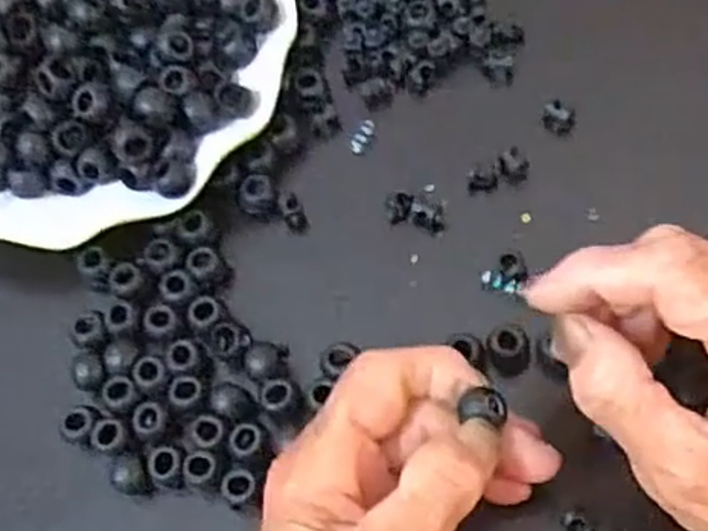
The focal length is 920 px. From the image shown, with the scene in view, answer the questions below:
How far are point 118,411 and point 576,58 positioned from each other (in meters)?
0.23

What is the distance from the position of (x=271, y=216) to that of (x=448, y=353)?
11.1 centimetres

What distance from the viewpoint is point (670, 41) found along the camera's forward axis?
382 millimetres

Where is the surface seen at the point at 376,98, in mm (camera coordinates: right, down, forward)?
(10, -67, 384)

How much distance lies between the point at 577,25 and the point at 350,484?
22.6 cm

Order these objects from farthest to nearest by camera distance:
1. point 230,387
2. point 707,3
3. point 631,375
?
point 707,3, point 230,387, point 631,375

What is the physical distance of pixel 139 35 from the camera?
1.241 ft

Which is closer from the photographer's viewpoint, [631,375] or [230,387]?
[631,375]

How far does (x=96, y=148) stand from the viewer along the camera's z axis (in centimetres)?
36.2

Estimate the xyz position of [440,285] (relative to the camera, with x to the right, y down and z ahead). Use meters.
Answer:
(0.033, 0.008, 0.344)

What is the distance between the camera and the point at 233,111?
1.208 feet

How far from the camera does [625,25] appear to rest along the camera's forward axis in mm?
386

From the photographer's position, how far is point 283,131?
0.38m

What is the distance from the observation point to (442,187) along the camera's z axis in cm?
36.5

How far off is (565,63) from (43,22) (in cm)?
21.0

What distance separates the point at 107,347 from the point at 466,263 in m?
0.14

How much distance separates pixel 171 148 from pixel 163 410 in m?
0.10

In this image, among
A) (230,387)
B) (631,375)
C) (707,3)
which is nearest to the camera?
(631,375)

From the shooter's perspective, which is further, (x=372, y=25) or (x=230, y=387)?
(x=372, y=25)

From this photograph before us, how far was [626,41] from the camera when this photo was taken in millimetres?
384

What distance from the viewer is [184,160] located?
35.7 centimetres

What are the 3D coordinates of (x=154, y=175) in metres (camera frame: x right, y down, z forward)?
(-0.073, -0.032, 0.351)

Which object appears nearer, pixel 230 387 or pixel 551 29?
pixel 230 387
